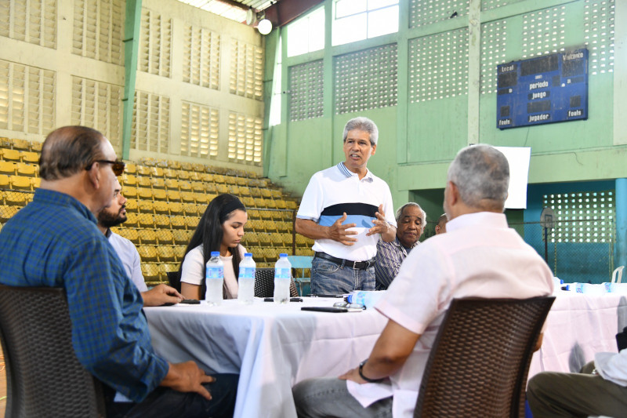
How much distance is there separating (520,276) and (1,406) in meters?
3.01

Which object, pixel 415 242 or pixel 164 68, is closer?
pixel 415 242

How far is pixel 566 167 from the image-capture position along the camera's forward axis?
9.85 metres

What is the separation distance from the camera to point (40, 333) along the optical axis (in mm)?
1549

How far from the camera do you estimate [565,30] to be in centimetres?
993

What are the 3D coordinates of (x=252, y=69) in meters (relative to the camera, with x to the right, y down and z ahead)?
(-1.35, -3.11, 13.79)

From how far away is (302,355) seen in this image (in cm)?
190

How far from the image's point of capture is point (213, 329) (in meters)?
1.94

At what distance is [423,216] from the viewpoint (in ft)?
13.5

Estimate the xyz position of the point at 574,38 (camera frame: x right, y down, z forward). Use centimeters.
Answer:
(415, -272, 984)

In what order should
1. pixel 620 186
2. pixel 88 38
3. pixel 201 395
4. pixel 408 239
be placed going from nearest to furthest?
1. pixel 201 395
2. pixel 408 239
3. pixel 620 186
4. pixel 88 38

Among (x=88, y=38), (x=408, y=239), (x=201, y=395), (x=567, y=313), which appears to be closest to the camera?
(x=201, y=395)

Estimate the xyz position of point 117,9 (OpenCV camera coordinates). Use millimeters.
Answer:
(-3677, -3729, 11586)

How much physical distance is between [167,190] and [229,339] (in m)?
8.98

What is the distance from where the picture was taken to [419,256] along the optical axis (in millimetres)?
1561

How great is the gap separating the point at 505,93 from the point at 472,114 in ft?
2.21

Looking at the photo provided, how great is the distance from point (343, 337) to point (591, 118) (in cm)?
889

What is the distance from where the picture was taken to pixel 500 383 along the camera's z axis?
5.26ft

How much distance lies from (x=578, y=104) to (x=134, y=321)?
946 cm

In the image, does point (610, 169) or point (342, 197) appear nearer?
point (342, 197)

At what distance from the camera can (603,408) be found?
2.09 metres

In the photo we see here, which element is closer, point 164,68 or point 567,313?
point 567,313

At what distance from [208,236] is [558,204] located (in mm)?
8890
